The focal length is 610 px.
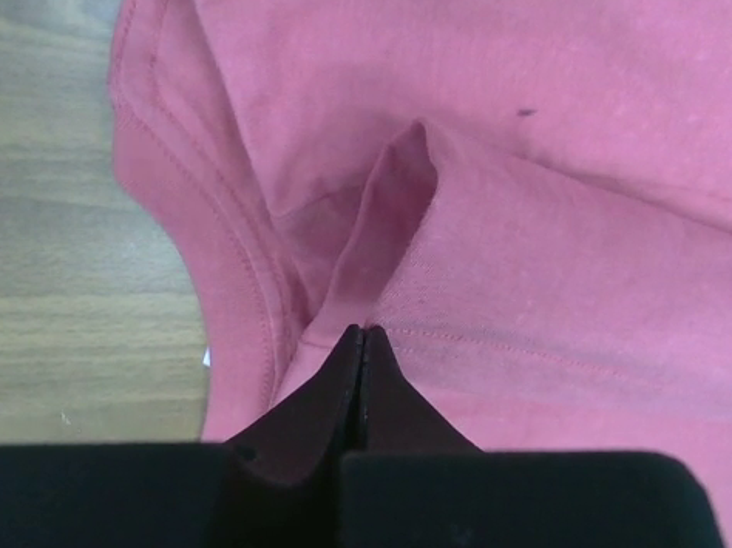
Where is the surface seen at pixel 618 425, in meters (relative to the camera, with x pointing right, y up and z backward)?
(0.101, -0.060, -0.238)

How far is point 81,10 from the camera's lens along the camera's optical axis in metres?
0.169

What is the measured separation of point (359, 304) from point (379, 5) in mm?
91

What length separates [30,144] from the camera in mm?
182

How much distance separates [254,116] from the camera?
177mm

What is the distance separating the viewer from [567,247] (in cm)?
18.6

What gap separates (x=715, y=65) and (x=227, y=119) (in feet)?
0.502

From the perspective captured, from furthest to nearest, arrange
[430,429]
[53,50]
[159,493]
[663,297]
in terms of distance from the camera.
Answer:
1. [663,297]
2. [53,50]
3. [430,429]
4. [159,493]

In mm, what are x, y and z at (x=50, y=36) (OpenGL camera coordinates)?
(-89, 67, -171)

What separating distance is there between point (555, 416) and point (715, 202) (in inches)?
3.86

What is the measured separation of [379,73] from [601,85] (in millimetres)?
70

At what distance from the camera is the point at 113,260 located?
19.9cm

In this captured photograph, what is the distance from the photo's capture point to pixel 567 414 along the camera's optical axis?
234mm

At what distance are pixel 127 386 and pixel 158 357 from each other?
0.055 feet

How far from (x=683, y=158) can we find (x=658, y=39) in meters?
0.040

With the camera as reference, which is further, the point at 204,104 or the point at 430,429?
the point at 204,104

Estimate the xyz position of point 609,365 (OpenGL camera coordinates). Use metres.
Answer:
(0.085, -0.032, -0.208)

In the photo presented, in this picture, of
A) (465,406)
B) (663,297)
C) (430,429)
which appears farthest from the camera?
(465,406)

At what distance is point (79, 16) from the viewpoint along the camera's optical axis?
0.170 metres

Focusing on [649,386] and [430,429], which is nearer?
[430,429]

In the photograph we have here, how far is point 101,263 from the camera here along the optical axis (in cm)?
19.9

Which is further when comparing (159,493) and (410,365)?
(410,365)

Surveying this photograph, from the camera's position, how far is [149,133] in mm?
179
